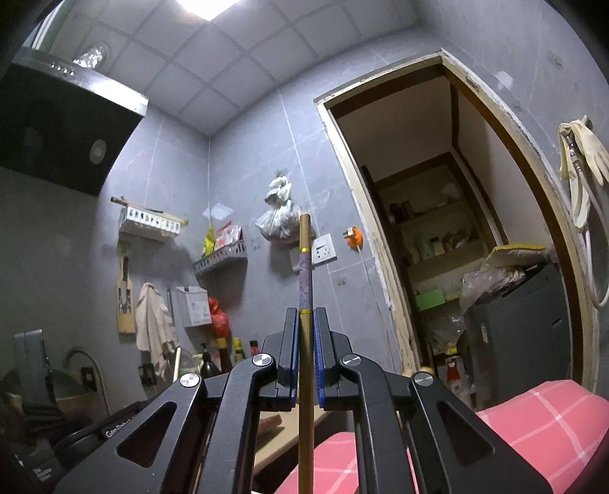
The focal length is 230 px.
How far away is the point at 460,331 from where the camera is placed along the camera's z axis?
4.757 ft

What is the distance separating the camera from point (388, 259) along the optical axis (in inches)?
28.24

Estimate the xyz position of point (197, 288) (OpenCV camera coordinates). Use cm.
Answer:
(-44.3, 14.5, 91.3)

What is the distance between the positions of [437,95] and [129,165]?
194.4 centimetres

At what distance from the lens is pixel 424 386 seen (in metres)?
0.061

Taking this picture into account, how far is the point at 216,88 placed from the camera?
106.8 centimetres

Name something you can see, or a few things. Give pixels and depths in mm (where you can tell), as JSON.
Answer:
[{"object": "open doorway", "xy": [449, 228], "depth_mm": 1720}, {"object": "pink checked cloth", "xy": [533, 426]}, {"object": "range hood", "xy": [65, 125]}, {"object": "purple patterned band", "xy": [305, 277]}]

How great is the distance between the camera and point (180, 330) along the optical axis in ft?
2.699

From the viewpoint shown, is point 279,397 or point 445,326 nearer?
point 279,397

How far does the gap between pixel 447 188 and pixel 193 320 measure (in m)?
2.121

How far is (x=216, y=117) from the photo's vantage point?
4.181 feet

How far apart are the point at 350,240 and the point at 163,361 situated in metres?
0.783

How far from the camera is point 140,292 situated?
2.377 feet

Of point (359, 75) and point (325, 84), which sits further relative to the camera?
point (325, 84)

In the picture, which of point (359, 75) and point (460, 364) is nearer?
point (359, 75)

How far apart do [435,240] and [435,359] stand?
995 millimetres

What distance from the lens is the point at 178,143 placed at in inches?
44.66

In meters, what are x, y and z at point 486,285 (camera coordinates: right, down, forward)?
(0.904, 0.155, 0.881)
